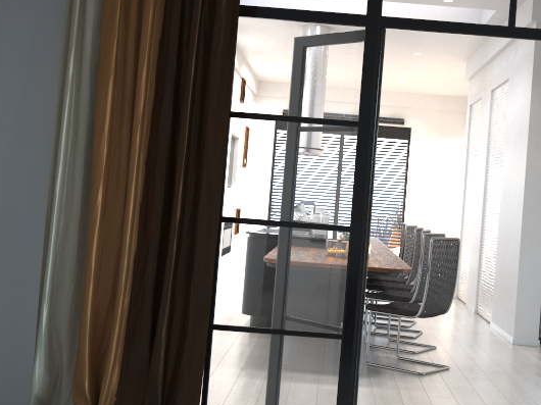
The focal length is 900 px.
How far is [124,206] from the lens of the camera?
4.16 metres

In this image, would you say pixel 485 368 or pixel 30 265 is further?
pixel 485 368

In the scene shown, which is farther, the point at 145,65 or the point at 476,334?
the point at 476,334

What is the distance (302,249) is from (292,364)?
1.84 ft

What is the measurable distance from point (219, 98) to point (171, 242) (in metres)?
0.67

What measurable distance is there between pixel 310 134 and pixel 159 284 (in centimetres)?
102

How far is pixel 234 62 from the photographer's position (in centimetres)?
443

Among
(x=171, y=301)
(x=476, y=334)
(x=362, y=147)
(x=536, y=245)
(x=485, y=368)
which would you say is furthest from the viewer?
(x=476, y=334)

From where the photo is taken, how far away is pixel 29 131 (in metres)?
4.28

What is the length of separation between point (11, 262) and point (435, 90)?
1273 centimetres

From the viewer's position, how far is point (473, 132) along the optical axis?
12123mm

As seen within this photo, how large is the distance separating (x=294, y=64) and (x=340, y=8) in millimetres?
357

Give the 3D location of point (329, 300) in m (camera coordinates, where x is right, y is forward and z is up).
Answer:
(0.29, 4.41, -0.48)

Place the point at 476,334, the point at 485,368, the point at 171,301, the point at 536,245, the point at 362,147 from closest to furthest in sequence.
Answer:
the point at 171,301 → the point at 362,147 → the point at 485,368 → the point at 536,245 → the point at 476,334

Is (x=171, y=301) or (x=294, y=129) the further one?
(x=294, y=129)

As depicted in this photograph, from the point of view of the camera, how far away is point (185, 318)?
4.07 meters

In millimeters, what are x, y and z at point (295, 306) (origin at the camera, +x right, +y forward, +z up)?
(124, 4419, -505)

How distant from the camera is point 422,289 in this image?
301 inches

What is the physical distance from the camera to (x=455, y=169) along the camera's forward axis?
1676cm

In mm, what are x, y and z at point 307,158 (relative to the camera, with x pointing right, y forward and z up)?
(183, 4409, 214)

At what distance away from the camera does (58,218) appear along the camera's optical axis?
4.17 m

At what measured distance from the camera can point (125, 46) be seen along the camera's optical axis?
13.7ft

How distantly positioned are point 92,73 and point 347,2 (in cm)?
127
